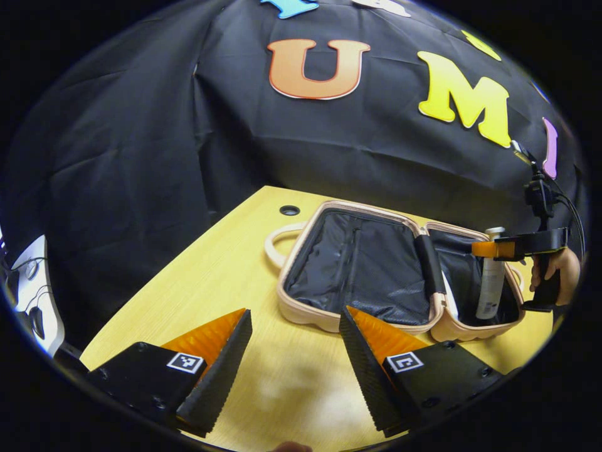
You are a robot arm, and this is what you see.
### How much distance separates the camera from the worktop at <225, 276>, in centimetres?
Looks like 28.4 centimetres.

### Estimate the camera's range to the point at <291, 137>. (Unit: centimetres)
Looks like 52.7 centimetres.

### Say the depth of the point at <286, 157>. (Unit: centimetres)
Close to 56.7 centimetres.

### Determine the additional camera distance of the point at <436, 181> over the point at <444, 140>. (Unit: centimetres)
Looks like 7.6 centimetres.

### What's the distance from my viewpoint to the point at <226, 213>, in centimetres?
Estimated at 72.0 centimetres.

